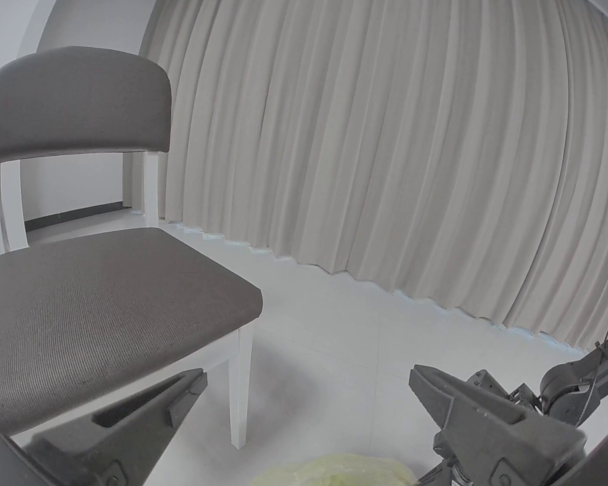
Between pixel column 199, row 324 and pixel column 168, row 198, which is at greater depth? Pixel column 168, row 198
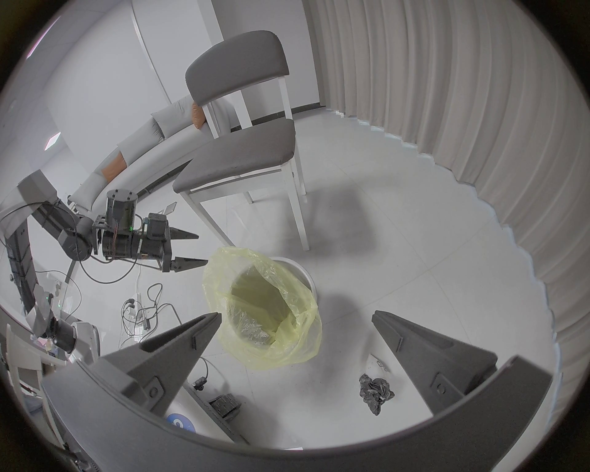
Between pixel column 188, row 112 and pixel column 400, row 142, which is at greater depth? Pixel column 188, row 112
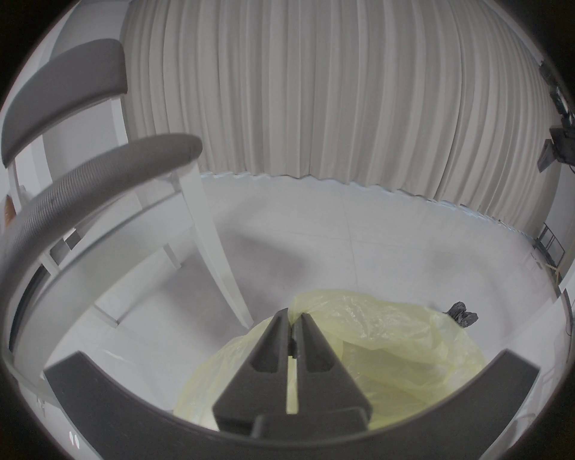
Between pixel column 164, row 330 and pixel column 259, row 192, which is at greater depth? Pixel column 259, row 192
